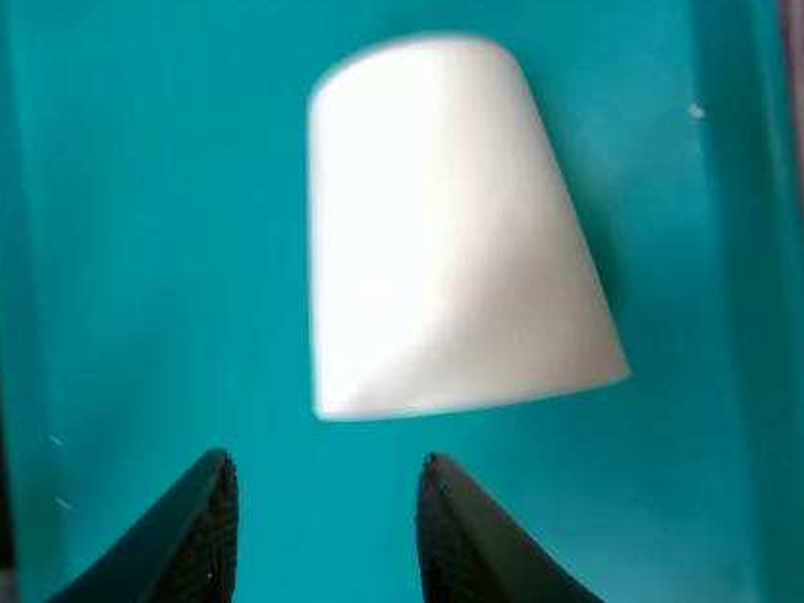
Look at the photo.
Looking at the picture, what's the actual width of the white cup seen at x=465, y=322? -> Maybe 6.8 cm.
